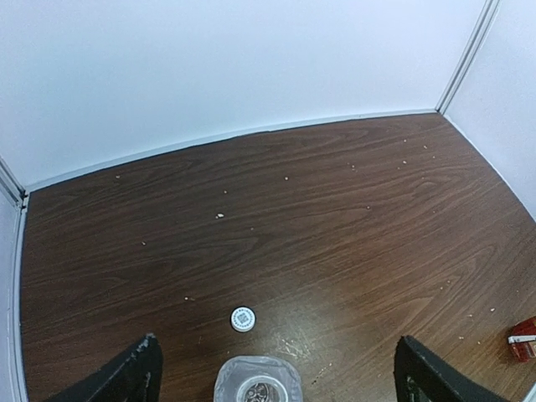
Q: In the real world, how wide is the white cap? Reply in plain English.
A: From the image, the width of the white cap is estimated at 3.1 centimeters.
Q: What depth does the camera see the white cap at? Reply in plain English.
A: The range from the camera to the white cap is 33.6 centimeters.
